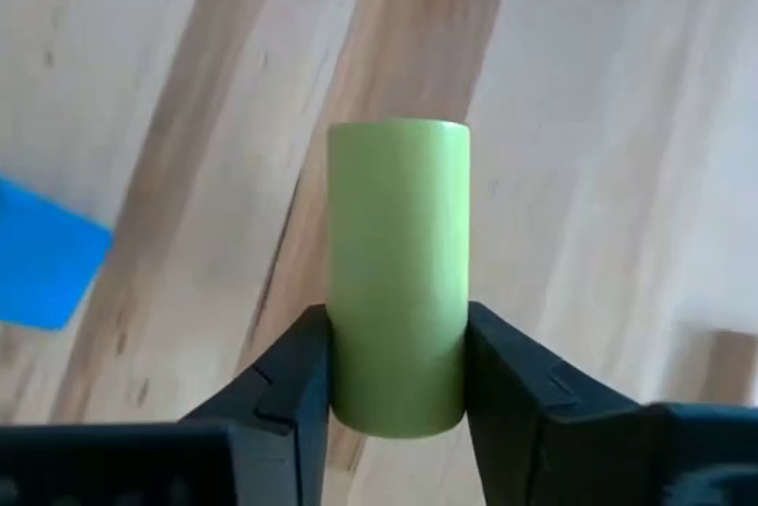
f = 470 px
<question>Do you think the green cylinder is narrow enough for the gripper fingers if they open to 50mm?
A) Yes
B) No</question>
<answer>A</answer>
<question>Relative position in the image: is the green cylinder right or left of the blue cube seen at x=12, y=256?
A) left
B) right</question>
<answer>B</answer>
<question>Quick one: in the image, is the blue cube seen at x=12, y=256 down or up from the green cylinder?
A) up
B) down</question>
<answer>B</answer>
